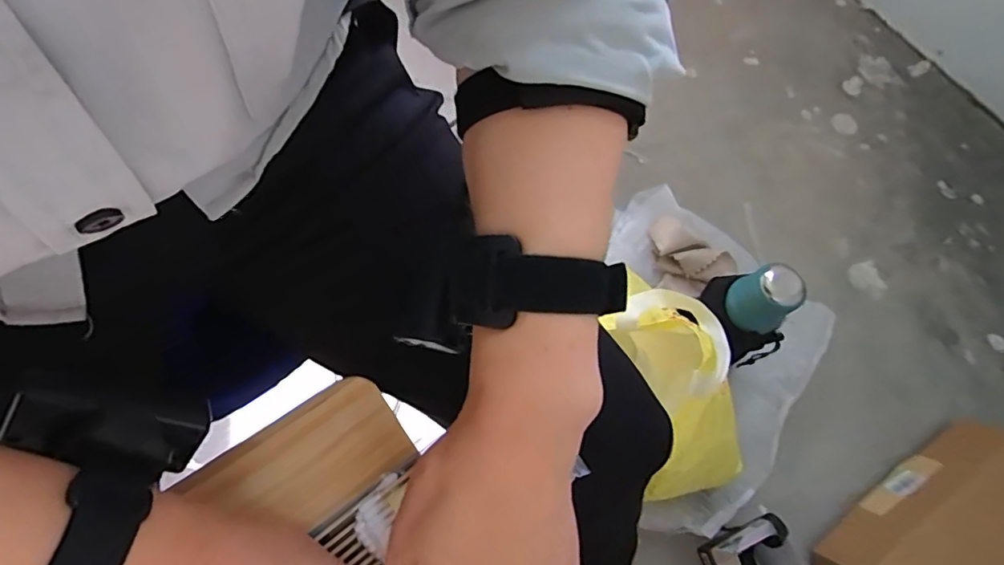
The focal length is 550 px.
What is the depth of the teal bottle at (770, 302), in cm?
71.5
